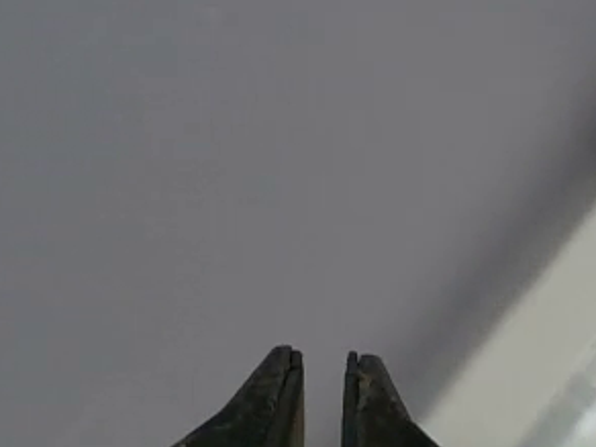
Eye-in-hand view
distance from the surface at (335, 282) to the surface at (137, 82) (cm) = 13.9
camera depth of the surface at (137, 82) (cm) = 28.4
the surface at (290, 98) distance to camera (cm) = 32.0
estimated 3D distance, the surface at (262, 184) to the surface at (439, 350) (cm) = 16.1
the surface at (439, 350) range from camera (cm) = 43.1
Euclidean the surface at (290, 98)–the surface at (13, 137) (cm) = 10.5
viewer distance to the surface at (258, 158) (cm) = 32.3
depth offset the surface at (335, 282) relative to the surface at (13, 137) (cm) = 10.6
